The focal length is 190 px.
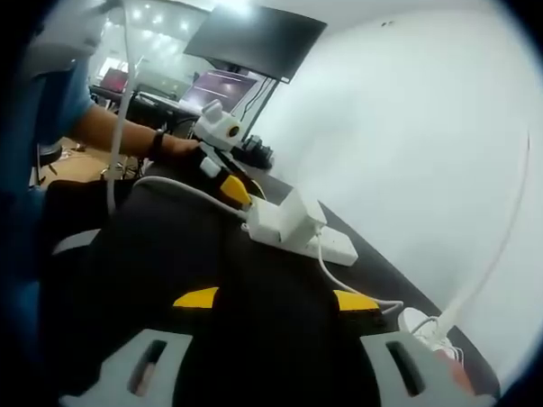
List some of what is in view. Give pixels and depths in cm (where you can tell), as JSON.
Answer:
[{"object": "dark monitor", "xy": [257, 41]}, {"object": "strip", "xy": [266, 223], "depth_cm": 23.2}]

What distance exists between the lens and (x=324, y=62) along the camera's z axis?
1.427 meters

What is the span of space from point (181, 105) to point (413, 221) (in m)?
0.843

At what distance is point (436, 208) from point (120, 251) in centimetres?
72.7

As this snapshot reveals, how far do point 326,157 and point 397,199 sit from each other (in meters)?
0.515

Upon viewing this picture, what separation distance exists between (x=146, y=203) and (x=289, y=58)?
73.0 cm

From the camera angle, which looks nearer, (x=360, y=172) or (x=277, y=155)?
(x=360, y=172)

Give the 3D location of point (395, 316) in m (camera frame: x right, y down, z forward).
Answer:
(0.189, 0.173, 0.207)

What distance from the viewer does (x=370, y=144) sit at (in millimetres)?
766

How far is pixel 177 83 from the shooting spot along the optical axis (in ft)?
6.570

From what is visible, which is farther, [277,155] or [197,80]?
[277,155]

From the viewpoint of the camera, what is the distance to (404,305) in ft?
0.842

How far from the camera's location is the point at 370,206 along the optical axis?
2.242 ft

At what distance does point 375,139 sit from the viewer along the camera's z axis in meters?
0.750

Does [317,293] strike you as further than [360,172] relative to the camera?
No

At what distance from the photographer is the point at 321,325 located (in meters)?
0.146

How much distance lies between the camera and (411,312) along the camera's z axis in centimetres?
21.2

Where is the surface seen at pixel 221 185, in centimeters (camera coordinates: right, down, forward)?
(-7.2, -2.5, 26.4)
